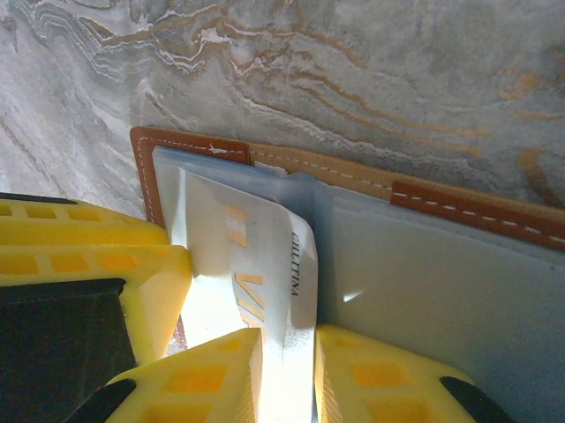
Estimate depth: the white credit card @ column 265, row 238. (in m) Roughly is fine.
0.09 m
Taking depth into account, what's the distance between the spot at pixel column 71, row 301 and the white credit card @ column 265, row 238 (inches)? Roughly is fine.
2 in
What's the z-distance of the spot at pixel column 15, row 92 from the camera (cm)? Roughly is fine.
19 cm
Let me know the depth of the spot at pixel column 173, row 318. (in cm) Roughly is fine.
11 cm
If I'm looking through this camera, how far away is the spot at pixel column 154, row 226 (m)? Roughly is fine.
0.13 m
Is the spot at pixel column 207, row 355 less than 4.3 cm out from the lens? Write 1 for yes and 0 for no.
0
